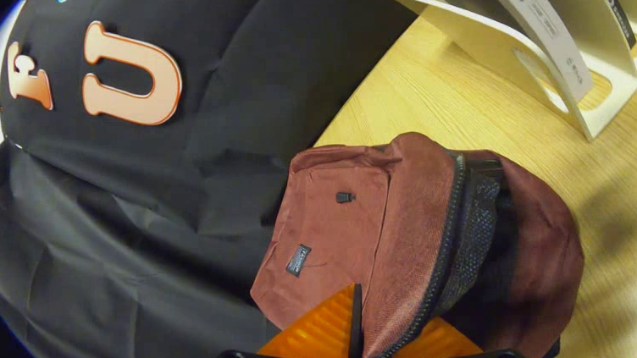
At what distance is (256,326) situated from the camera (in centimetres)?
53.5

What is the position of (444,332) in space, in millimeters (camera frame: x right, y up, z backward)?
(47, -70, -82)

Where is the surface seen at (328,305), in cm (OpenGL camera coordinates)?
(0.3, -6.7, -11.3)

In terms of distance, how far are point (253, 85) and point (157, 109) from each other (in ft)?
0.734

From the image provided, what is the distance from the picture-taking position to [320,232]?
26.9 cm

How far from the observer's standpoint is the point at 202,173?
2.121 feet

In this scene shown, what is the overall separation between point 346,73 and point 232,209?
1.540ft

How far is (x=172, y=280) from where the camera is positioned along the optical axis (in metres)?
0.550

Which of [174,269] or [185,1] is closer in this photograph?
[185,1]

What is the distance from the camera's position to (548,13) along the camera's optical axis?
7.4 centimetres

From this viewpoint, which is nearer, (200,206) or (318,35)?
(318,35)

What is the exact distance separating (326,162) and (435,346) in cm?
23.4

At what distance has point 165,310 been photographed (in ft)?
1.682

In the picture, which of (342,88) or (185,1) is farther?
(342,88)

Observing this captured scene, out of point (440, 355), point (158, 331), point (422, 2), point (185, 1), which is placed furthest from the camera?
point (158, 331)

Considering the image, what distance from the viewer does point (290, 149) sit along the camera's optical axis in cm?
67.0

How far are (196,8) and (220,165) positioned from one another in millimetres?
416

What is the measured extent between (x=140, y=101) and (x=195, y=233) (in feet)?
1.318

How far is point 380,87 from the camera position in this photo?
0.477m

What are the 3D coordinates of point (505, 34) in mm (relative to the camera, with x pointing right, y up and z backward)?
(79, 74, -82)

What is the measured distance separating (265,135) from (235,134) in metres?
0.072

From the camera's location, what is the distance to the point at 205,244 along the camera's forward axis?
661 millimetres

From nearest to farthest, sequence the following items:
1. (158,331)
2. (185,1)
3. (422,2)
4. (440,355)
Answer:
(440,355), (422,2), (185,1), (158,331)
